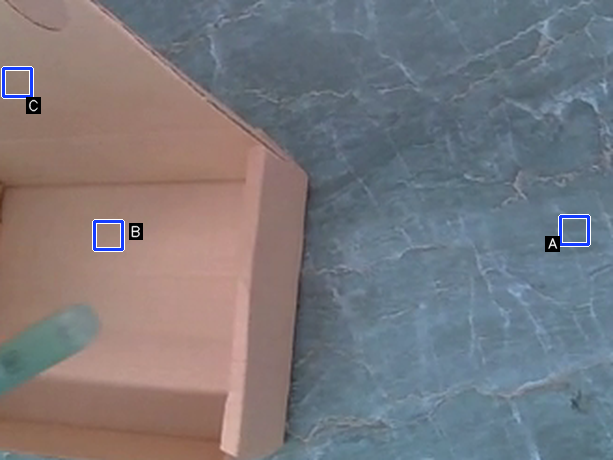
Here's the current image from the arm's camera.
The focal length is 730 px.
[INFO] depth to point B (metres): 0.31
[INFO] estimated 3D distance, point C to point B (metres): 0.11
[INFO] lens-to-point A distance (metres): 0.24
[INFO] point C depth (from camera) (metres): 0.22
